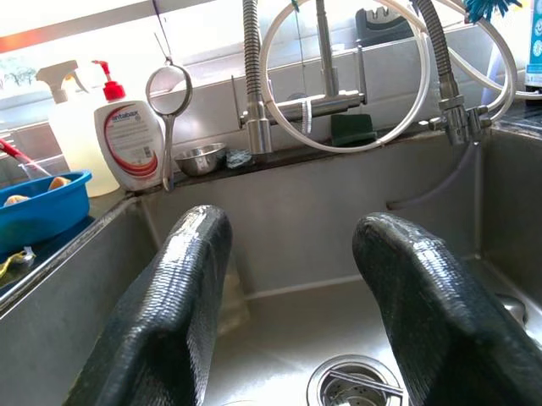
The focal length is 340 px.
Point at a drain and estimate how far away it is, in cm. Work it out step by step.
Location: (356, 380)
Edges: (309, 379), (397, 379)
Size in pixels = 397 - 309 = 88 px
Physical size ≈ 10.5 cm
Distance = focal length · physical size / size in pixels = 340 · 10.5 / 88 = 40.6 cm
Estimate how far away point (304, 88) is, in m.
0.525
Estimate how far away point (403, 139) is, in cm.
49.3
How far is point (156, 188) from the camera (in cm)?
52.1
